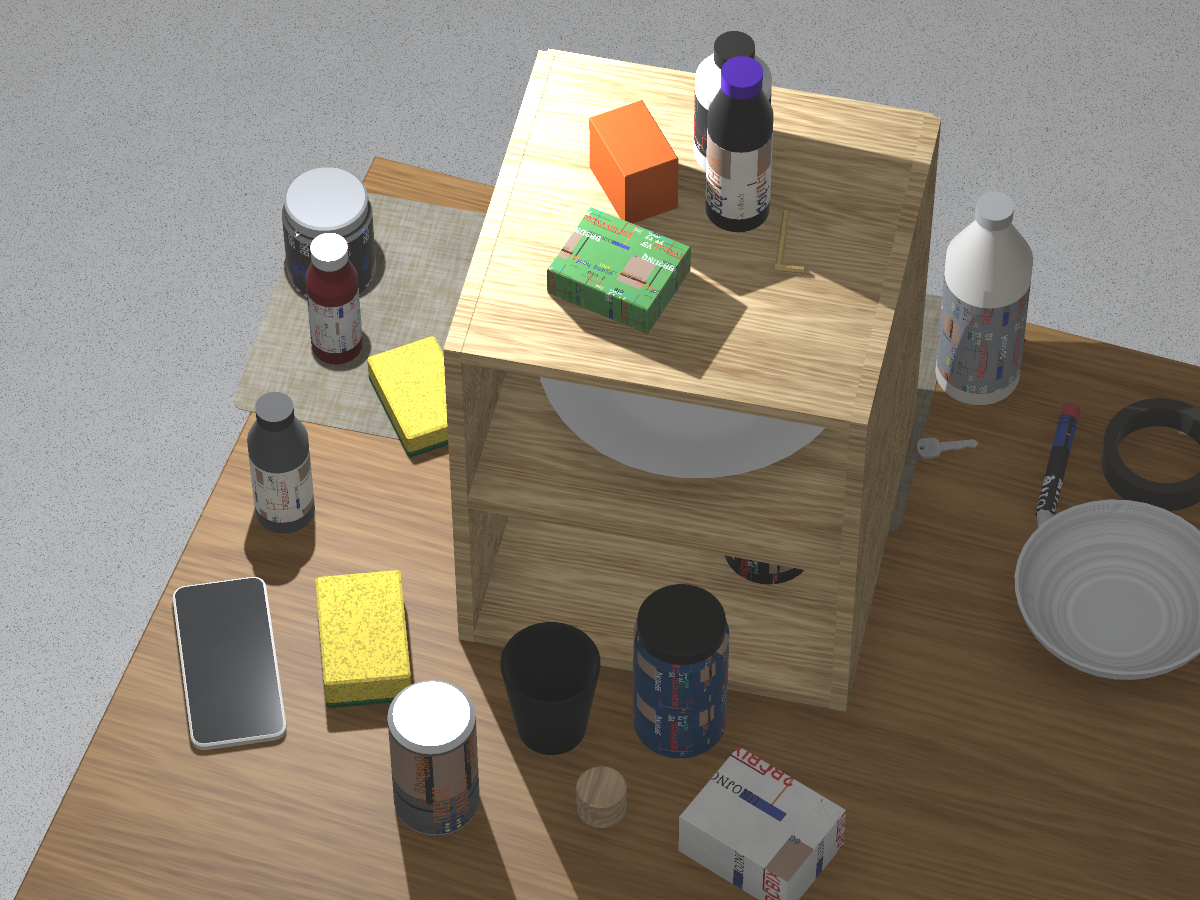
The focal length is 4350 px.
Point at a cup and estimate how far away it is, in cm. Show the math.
Pixel: (550, 684)
Edges: (530, 748), (559, 623)
Span in the image = √((559 − 530)² + (748 − 623)²) = 128 px
Real span ≈ 10.1 cm
Depth = focal length × real span / span in the image = 4350 × 10.1 / 128 = 343.2 cm
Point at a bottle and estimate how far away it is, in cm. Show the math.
Pixel: (739, 148)
Edges: (707, 142), (771, 145)
Span in the image = √((771 − 707)² + (145 − 142)²) = 64 px
Real span ≈ 4.6 cm
Depth = focal length × real span / span in the image = 4350 × 4.6 / 64 = 312.7 cm
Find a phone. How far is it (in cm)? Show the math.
Pixel: (229, 663)
Edges: (182, 669), (275, 656)
Span in the image = √((275 − 182)² + (669 − 656)²) = 94 px
Real span ≈ 7.4 cm
Depth = focal length × real span / span in the image = 4350 × 7.4 / 94 = 342.4 cm
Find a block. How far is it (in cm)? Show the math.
Pixel: (633, 162)
Edges: (615, 109), (652, 216)
Span in the image = √((652 − 615)² + (216 − 109)²) = 113 px
Real span ≈ 8.3 cm
Depth = focal length × real span / span in the image = 4350 × 8.3 / 113 = 319.5 cm
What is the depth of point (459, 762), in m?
3.256
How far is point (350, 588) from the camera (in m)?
3.426
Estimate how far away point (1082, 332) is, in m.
4.450
